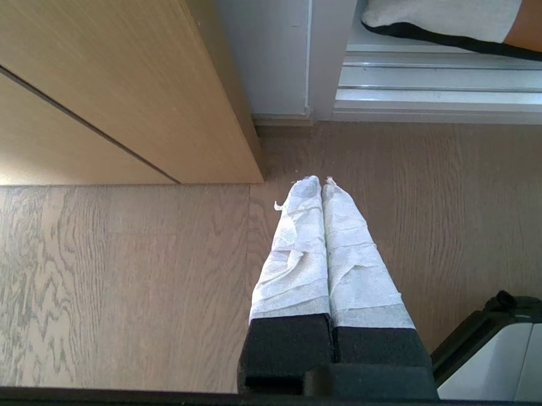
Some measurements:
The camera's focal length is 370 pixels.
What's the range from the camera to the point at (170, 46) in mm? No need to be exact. 244 millimetres
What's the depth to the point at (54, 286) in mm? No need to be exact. 656 millimetres
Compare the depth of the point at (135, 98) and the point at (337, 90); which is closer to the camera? the point at (135, 98)
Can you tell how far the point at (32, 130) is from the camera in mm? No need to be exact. 394 millimetres
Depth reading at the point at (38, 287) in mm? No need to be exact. 657 millimetres
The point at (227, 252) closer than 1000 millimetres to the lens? yes
